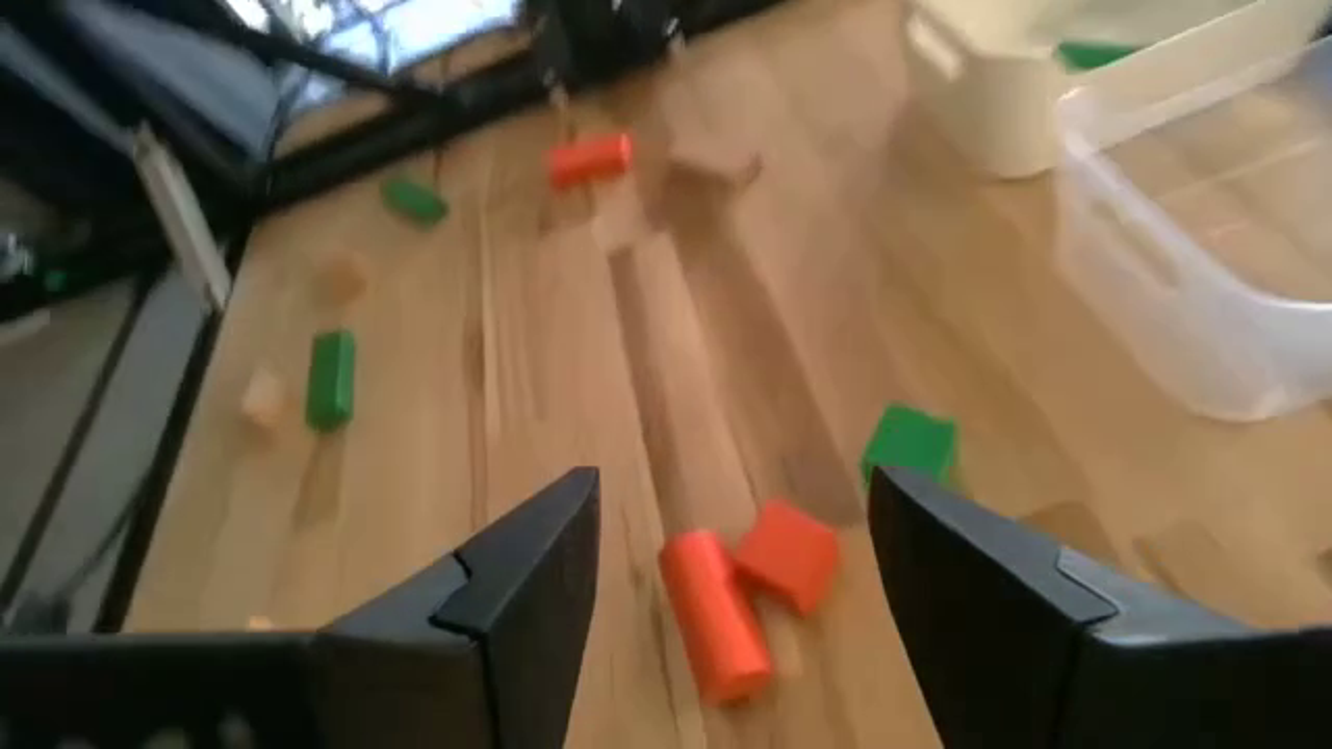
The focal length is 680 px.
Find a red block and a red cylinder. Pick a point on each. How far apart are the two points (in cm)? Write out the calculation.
Red block: at (787, 554), depth ≈ 26.0 cm
Red cylinder: at (714, 614), depth ≈ 25.7 cm
Difference across the image ≈ 3.6 cm
Depth difference = 26.0 - 25.7 = 0.3 cm
Total distance = sqrt(difference across the image^2 + depth difference^2) = sqrt(3.6^2 + 0.3^2) = 3.6 cm
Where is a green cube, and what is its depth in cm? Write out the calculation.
Location: (912, 437)
Edges: (866, 445), (954, 445)
Size in pixels = 954 - 866 = 88 px
Actual size ≈ 3.4 cm
Depth = focal length * actual size / size in pixels = 680 * 3.4 / 88 = 26.3 cm
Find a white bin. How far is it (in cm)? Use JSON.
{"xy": [1195, 173], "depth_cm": 34.3}
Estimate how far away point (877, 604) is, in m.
0.267
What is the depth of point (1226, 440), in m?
0.265
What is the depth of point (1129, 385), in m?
0.289
